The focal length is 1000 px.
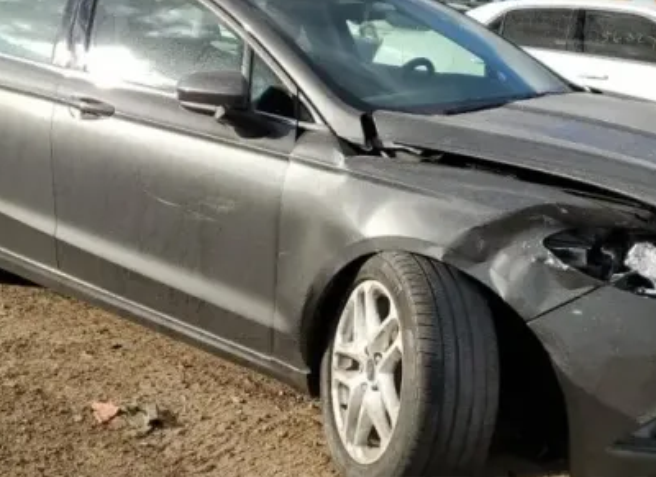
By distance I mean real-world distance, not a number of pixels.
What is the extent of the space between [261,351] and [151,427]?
1.59ft

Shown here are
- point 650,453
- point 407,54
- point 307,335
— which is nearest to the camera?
point 650,453

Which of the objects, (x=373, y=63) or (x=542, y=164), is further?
(x=373, y=63)

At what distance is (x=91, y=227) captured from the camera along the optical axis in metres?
3.87

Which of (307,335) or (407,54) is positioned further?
(407,54)

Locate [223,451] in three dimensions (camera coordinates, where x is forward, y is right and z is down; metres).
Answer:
(3.37, -0.34, 0.70)

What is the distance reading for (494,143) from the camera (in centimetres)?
304

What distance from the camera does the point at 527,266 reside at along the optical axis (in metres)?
2.75

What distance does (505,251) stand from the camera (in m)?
2.78

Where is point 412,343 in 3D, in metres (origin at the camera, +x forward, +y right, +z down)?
(2.81, 0.24, 0.29)

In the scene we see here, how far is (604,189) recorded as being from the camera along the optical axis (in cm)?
279

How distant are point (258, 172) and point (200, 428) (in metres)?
0.92

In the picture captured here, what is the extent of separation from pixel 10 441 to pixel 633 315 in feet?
6.65

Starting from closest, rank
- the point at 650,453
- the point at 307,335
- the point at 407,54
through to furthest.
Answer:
the point at 650,453 → the point at 307,335 → the point at 407,54

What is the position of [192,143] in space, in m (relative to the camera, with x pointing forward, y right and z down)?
(3.49, -0.47, -0.33)

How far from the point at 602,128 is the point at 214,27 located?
1427 mm

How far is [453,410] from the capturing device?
110 inches

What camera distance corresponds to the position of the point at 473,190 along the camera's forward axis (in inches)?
114

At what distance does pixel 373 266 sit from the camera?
3.00 meters

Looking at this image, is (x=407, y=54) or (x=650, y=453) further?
(x=407, y=54)

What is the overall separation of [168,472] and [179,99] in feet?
4.01

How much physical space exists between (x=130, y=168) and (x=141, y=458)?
1042mm

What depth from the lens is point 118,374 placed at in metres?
3.94
